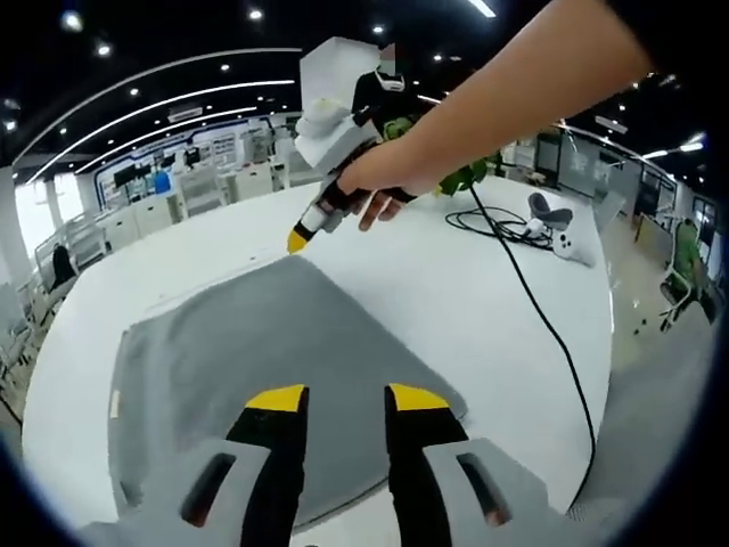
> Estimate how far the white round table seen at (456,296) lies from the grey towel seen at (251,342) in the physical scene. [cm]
Straight line: 27.8 cm.
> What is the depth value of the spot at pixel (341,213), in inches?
Somewhere near 11.2 in.
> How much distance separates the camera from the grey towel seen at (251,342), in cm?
About 25.9 cm from the camera.
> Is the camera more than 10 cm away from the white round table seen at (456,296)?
Yes
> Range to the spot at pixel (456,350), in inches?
It's 9.6 in away.
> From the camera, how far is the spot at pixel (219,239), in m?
It's roughly 0.549 m from the lens.
